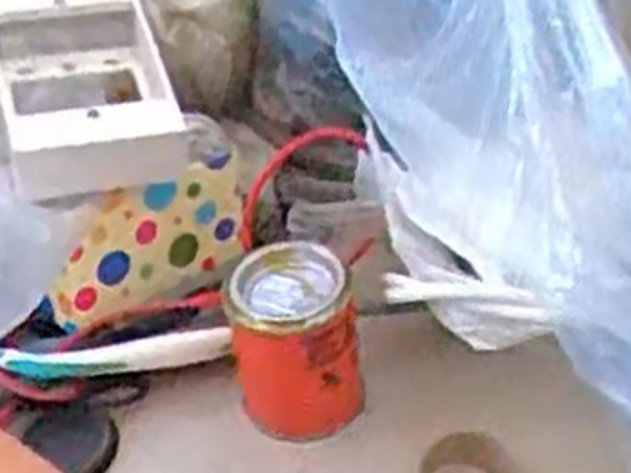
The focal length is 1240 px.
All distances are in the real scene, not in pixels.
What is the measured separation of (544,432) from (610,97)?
17.8 cm

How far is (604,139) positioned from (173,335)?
0.23m

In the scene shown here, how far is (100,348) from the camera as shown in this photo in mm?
545

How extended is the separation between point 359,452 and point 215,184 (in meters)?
0.14

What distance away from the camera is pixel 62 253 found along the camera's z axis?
0.53 meters

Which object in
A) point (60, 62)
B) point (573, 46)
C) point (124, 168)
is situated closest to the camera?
point (573, 46)

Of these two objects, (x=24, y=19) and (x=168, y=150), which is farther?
(x=24, y=19)

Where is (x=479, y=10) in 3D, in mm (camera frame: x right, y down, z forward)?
(58, -81, 443)

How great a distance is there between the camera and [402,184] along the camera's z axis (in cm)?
55.9

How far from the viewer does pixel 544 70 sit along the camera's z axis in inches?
16.36

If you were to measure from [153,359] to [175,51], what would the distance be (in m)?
0.15

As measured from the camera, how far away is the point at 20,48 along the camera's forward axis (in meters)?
0.59

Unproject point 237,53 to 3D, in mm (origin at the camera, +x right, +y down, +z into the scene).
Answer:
(-37, -86, 587)

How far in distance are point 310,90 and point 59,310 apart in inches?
5.97

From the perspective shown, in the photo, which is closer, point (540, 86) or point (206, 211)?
point (540, 86)

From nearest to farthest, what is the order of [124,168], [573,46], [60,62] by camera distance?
[573,46] → [124,168] → [60,62]

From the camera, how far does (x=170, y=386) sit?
54.7 cm

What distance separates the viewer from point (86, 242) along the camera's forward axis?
0.53 metres

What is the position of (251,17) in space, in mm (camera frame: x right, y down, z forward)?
(-30, -103, 586)

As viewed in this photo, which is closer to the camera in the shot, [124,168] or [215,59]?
[124,168]

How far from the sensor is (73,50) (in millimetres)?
584

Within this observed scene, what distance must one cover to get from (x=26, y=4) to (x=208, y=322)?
0.17 metres

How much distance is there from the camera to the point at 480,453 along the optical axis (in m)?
0.50
